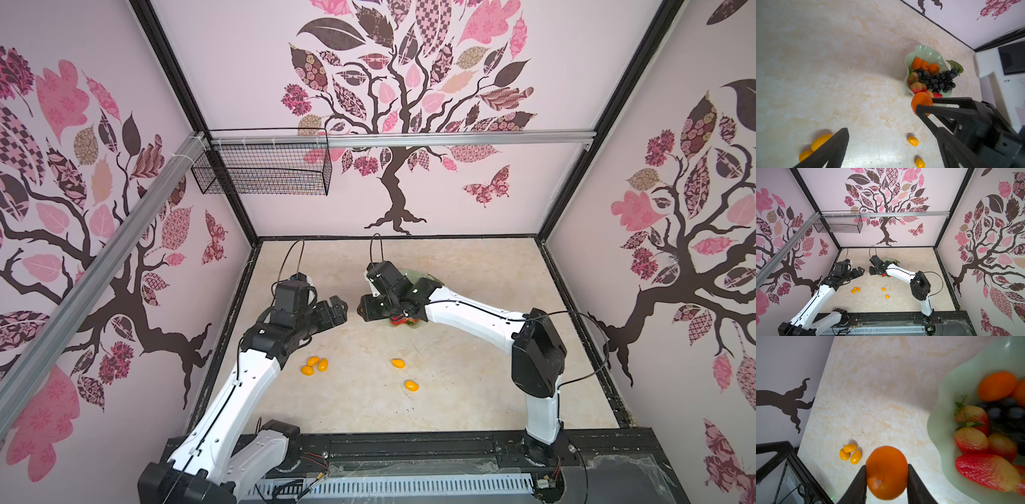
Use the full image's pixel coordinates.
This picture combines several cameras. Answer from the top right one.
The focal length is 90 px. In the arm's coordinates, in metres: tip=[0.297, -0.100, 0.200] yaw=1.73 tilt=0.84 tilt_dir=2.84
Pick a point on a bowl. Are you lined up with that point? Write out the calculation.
Bowl: pixel (926, 49)
Spot straight below the gripper: (859, 116)
Offset right in the image ≈ 0.215 m
Offset up in the image ≈ 0.222 m
Image right, in the arm's axes = (cos(yaw), sin(yaw)) = (cos(1.73), sin(1.73)) = (-0.159, 0.987)
Image up, in the arm's axes = (-sin(yaw), cos(yaw)) = (-0.987, -0.159)
Move = offset right * image right + offset up * image up = 0.215 * (-0.159, 0.987) + 0.222 * (-0.987, -0.159) = (-0.253, 0.177) m
Goal = tip + move = (0.297, -0.100) + (-0.253, 0.177) = (0.044, 0.077) m
Length of the move = sqrt((-0.253)^2 + 0.177^2) = 0.309 m
Lined up (within 0.02 m)? 0.309 >= 0.02, so no
